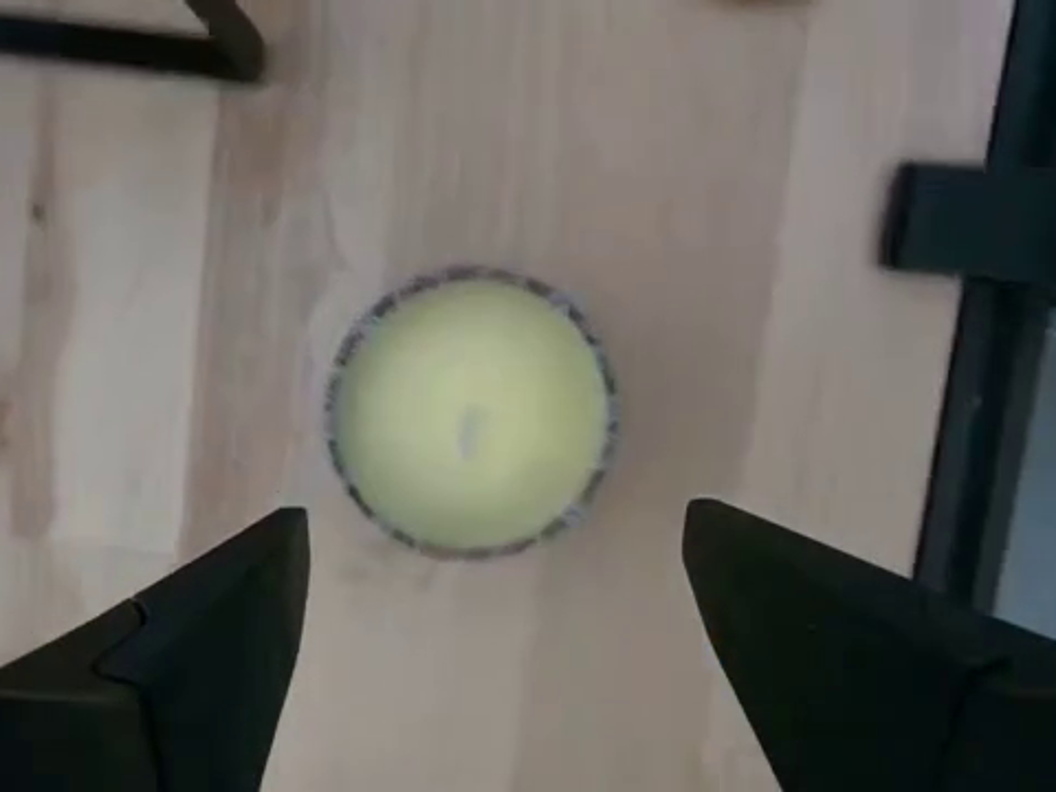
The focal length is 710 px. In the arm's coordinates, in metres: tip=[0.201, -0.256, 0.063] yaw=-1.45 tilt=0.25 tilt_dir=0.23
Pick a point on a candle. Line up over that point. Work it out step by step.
Candle: at (474, 412)
Where the gripper would land: (480, 477)
Gap right in the image ~ -0.001 m
Gap up in the image ~ 0.013 m
Image right, in the arm's axes = (cos(yaw), sin(yaw)) = (cos(-1.45), sin(-1.45)) = (0.121, -0.993)
Image up, in the arm's axes = (-sin(yaw), cos(yaw)) = (0.993, 0.121)
Move = gap right * image right + gap up * image up = -0.001 * (0.121, -0.993) + 0.013 * (0.993, 0.121) = (0.013, 0.003) m
New position = tip + move = (0.201, -0.256) + (0.013, 0.003) = (0.214, -0.253) m
Length of the move = sqrt(0.013**2 + 0.003**2) = 0.013 m
Lined up before the move (within 0.02 m)? 0.013 < 0.02, so yes
